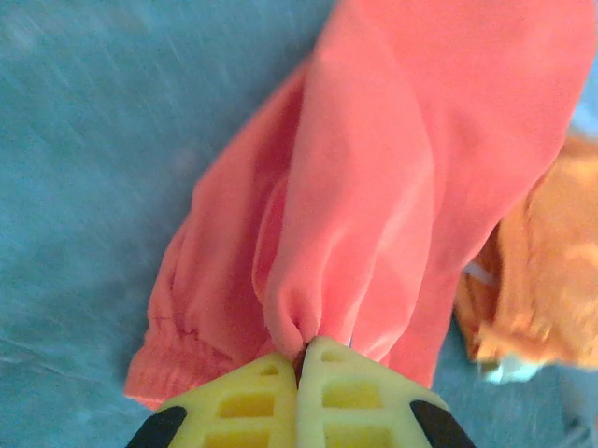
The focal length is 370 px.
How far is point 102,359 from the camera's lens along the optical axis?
8.40 inches

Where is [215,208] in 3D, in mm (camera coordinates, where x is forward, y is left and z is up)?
(242, 52, 11)

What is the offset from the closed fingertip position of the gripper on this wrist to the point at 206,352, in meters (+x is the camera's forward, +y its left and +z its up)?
(0.128, 0.055, -0.042)

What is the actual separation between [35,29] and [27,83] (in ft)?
0.112

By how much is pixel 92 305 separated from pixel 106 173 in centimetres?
8.1

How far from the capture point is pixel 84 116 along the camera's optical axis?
223 millimetres

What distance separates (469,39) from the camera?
0.959ft

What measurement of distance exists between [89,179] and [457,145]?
0.261 m

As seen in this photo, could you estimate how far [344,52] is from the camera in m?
0.231

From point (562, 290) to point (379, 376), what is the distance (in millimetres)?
427

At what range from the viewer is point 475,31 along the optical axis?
294 millimetres

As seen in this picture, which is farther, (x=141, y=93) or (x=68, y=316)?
(x=141, y=93)

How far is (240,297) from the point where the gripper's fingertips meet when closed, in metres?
0.141

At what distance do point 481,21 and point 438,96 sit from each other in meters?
0.081

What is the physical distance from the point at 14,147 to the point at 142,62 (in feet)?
0.317

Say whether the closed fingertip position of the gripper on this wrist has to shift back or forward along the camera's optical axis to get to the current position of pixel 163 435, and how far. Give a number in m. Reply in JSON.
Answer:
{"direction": "back", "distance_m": 0.038}

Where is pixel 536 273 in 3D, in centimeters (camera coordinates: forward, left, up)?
(39.4, -26.2, -5.3)

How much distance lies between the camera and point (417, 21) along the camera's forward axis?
11.17 inches

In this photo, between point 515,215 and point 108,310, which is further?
point 515,215

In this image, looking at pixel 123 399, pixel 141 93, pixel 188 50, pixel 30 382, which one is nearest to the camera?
pixel 30 382

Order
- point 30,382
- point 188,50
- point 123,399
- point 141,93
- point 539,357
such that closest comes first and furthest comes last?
point 30,382 → point 123,399 → point 141,93 → point 188,50 → point 539,357

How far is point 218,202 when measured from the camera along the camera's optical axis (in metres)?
0.244

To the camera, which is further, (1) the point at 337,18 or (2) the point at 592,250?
(2) the point at 592,250

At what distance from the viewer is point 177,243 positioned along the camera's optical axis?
0.242 m

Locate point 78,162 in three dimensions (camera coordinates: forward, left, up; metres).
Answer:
(0.219, 0.129, 0.037)

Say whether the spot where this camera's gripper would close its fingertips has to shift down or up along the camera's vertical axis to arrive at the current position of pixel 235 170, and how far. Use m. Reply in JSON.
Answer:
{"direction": "up", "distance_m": 0.072}

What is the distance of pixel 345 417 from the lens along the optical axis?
6.1cm
